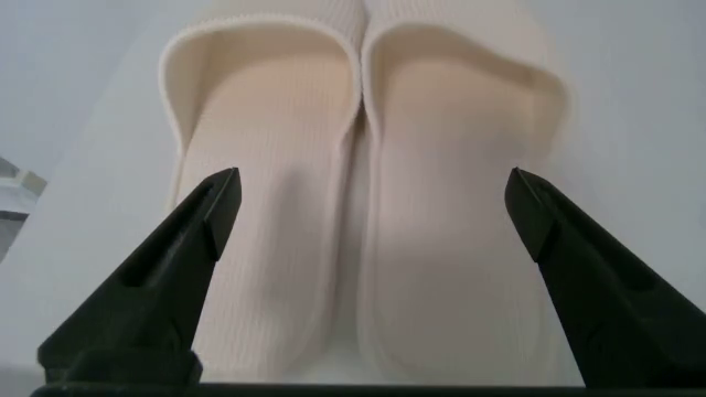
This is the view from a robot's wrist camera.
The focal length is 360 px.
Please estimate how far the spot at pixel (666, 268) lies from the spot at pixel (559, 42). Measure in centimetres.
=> 14.2
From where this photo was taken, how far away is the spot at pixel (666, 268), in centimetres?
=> 15.4
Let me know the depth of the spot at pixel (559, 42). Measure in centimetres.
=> 21.9
